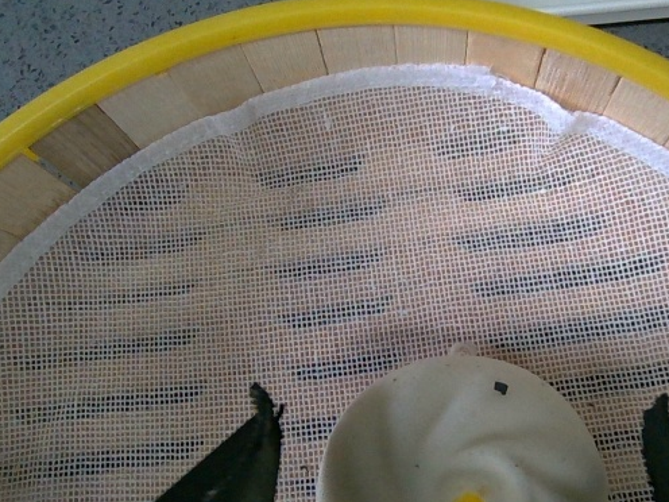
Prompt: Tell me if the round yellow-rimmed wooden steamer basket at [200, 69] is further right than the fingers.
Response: no

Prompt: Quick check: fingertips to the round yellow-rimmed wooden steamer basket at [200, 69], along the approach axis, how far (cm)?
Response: 5.4 centimeters

